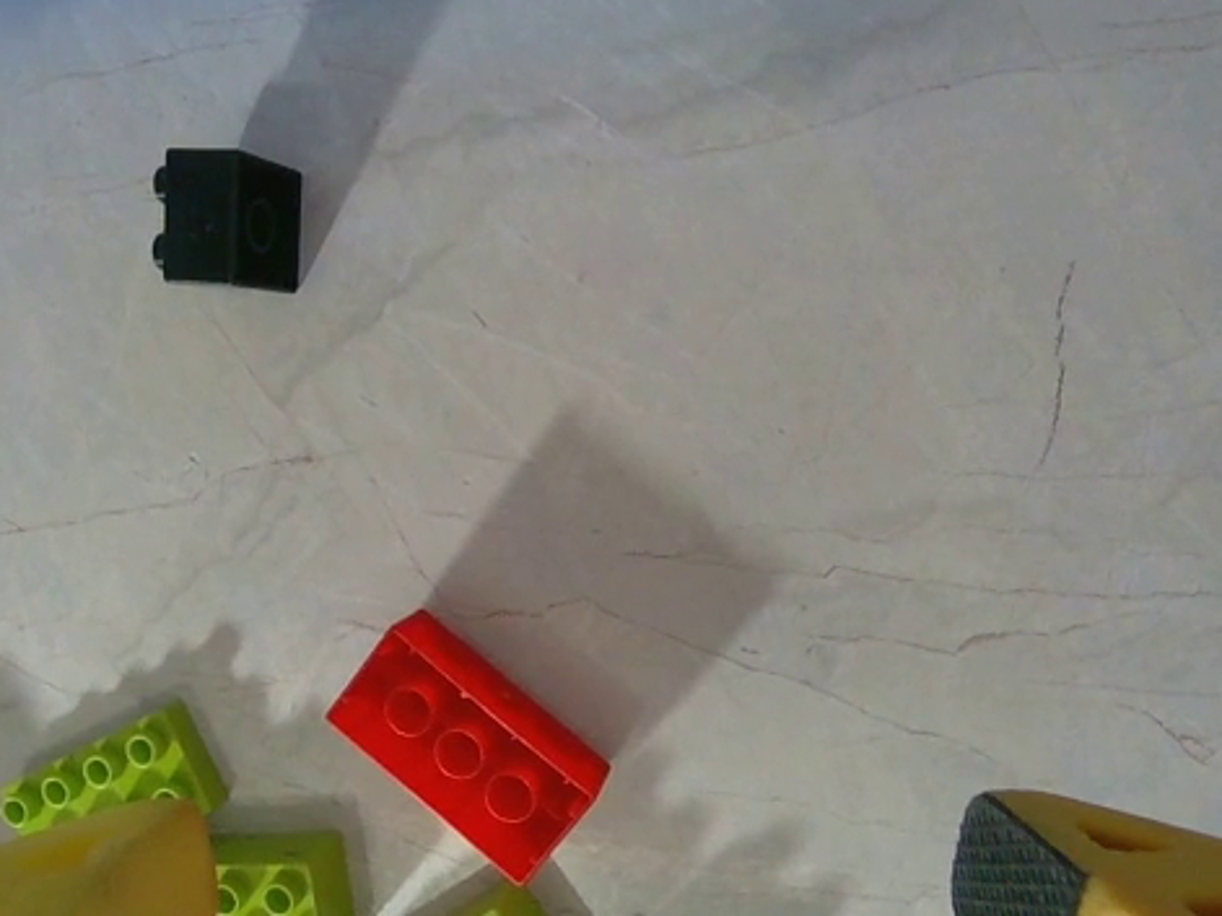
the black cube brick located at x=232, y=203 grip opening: 3.4 cm
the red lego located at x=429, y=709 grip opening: 3.5 cm
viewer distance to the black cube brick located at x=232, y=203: 23.7 cm
